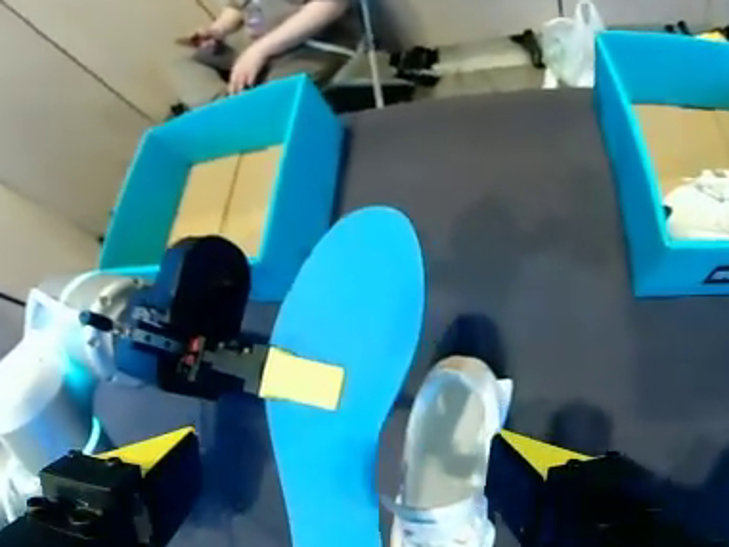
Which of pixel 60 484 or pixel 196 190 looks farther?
pixel 196 190

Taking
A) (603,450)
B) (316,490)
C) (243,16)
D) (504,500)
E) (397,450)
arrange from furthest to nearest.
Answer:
(243,16) > (397,450) > (603,450) > (316,490) > (504,500)

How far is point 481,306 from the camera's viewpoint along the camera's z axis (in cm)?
46.7

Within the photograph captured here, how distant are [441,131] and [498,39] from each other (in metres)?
1.35

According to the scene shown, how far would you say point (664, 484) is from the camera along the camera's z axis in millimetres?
305

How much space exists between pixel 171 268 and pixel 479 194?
40.7 centimetres

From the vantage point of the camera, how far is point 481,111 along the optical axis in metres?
0.57

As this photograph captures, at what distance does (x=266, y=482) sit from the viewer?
48.4cm

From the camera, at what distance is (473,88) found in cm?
156.9

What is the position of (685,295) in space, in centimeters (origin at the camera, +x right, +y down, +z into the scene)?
(38.1, 2.1, 36.5)

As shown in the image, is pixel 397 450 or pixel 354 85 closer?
pixel 397 450

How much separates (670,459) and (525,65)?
5.528ft

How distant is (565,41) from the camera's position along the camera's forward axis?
1269 millimetres

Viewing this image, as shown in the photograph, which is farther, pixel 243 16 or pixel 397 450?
pixel 243 16

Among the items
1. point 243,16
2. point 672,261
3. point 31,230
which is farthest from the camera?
point 31,230

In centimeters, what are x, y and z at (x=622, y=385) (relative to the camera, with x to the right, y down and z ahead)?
(28.8, 12.0, 36.8)

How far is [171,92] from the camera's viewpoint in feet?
7.27

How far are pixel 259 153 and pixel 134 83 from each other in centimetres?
200.3

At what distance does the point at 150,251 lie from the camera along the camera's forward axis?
68.7 cm

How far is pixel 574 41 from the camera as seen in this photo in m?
1.24

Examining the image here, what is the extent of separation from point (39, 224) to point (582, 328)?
2292 millimetres

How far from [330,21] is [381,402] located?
120.3 cm

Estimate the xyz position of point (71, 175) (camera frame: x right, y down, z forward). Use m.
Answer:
(-1.634, -0.579, 1.786)
